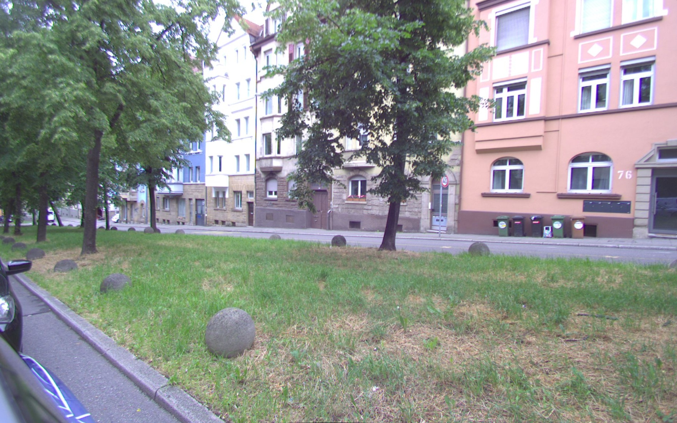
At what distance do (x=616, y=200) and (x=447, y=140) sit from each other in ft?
37.6

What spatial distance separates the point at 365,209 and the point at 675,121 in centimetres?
1428

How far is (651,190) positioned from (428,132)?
11.2 m

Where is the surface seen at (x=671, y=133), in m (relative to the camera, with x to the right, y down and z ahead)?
(12.27, -2.69, 12.76)

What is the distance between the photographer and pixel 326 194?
2499 cm

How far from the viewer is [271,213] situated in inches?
1121

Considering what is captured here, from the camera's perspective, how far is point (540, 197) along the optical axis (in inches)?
615

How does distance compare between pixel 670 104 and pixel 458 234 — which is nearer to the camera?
pixel 670 104

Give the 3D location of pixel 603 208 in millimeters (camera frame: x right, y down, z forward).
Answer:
(10837, -69, 14114)

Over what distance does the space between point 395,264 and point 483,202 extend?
39.6 feet

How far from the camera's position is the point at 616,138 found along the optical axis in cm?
1380

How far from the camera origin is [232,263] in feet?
26.1

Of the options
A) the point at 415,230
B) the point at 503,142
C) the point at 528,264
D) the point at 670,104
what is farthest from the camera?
the point at 415,230

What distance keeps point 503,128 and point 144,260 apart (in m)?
15.5

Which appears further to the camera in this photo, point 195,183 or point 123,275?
point 195,183

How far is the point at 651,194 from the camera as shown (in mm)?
13097

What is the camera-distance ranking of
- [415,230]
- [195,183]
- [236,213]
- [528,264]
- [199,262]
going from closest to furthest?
[528,264] < [199,262] < [415,230] < [236,213] < [195,183]

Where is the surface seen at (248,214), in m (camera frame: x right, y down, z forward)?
(-7.56, 0.37, 31.22)

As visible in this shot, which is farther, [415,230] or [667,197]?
[415,230]

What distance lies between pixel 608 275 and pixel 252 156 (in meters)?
28.0

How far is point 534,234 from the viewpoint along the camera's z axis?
50.8 ft

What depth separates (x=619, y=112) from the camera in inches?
541

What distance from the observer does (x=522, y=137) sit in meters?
15.9
